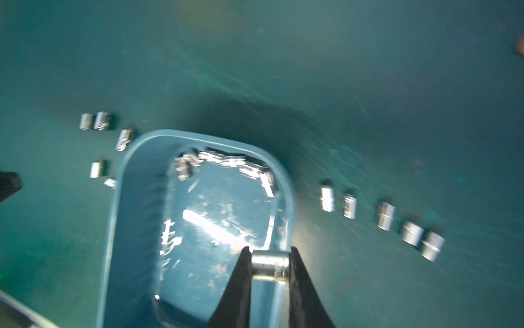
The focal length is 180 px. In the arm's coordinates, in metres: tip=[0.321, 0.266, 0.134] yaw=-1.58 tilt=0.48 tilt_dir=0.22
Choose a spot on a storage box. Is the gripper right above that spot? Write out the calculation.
Storage box: at (133, 158)
Where the gripper would land: (261, 264)
Offset right in the image ~ -0.127 m
Offset up in the image ~ 0.050 m
Image right, in the arm's axes = (cos(yaw), sin(yaw)) = (cos(-1.58), sin(-1.58)) = (-0.009, -1.000)
Image up, in the arm's axes = (-sin(yaw), cos(yaw)) = (1.000, -0.009)
Move = offset right * image right + offset up * image up = -0.127 * (-0.009, -1.000) + 0.050 * (1.000, -0.009) = (0.051, 0.127) m
New position = tip + move = (0.321, 0.266) + (0.051, 0.127) = (0.372, 0.393) m
Length of the move = sqrt(0.051**2 + 0.127**2) = 0.137 m
Lined up (within 0.02 m)? 0.137 >= 0.02, so no
